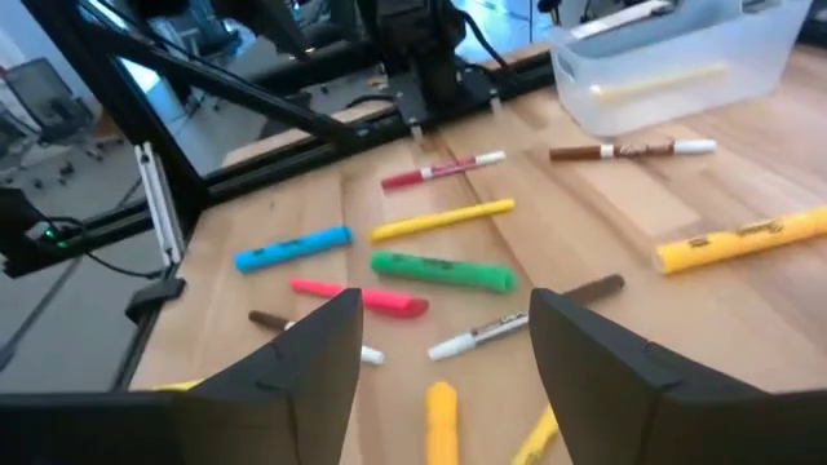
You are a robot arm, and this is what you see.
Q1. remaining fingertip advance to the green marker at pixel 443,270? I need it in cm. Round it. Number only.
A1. 19

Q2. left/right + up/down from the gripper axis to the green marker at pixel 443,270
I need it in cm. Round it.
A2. 2 right, 8 down

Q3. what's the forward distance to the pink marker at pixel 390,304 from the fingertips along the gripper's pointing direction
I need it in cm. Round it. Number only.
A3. 18

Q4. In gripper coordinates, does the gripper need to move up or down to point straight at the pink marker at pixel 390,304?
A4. down

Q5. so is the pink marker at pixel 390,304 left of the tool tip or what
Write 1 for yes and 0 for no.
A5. 1

